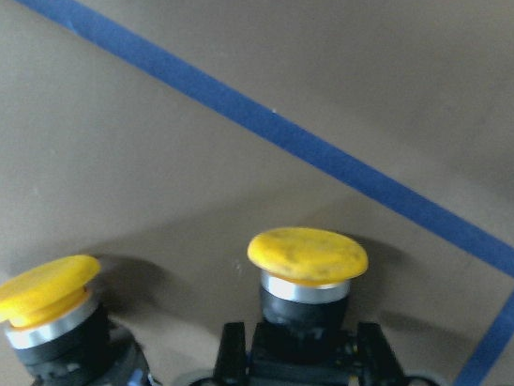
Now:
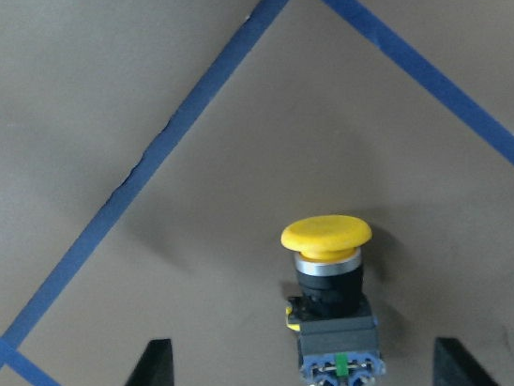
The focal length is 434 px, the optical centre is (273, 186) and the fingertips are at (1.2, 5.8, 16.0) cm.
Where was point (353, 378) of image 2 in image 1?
out of view
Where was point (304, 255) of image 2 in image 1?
[12, 325]
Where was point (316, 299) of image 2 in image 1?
[45, 374]
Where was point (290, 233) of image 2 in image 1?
out of view
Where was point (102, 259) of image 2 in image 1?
out of view
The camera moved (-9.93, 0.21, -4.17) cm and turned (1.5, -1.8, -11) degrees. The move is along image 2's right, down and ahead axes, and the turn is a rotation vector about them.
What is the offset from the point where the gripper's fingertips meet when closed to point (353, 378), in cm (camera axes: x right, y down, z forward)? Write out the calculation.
In image 1: out of view, so can't triangulate
Estimated depth ≈ 18.6 cm
Right of the camera = (x − centre x) × depth ÷ focal length = (353 − 273) × 18.6 ÷ 434 = 3.4 cm
Down from the camera = (y − centre y) × depth ÷ focal length = (378 − 186) × 18.6 ÷ 434 = 8.2 cm
Offset = (right, down, depth) − fingertips = (3.4, 8.2, 18.6) − (1.2, 5.8, 16.0) = (2.2, 2.4, 2.6) cm
Would the fingertips close on that exact spot? no
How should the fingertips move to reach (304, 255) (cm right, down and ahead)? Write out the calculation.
In image 1: (12, 325)
Lens distortion: small
Corrected for the turn = (12, 325) rotated by (-1.5, 1.8, 11) degrees = (6, 284)
Shift in x = 6 − 304 = -298 px
Pixels from centre = 6 − 273 = -267 px
Depth = (focal length × move right − pixels from centre × move ahead) ÷ shift = (434 × (-9.93) − (-267) × (-4.17)) ÷ (-298) = (-4309.62 − 1113.39) ÷ (-298) = -5423.01 ÷ (-298) = 18.2 cm
Right of the camera = (x − centre x) × depth ÷ focal length = (304 − 273) × 18.2 ÷ 434 = 1.3 cm
Down from the camera = (y − centre y) × depth ÷ focal length = (255 − 186) × 18.2 ÷ 434 = 2.9 cm
Offset = (right, down, depth) − fingertips = (1.3, 2.9, 18.2) − (1.2, 5.8, 16.0) = (0.1, -2.9, 2.2) cm
Would the fingertips close on that exact spot? no
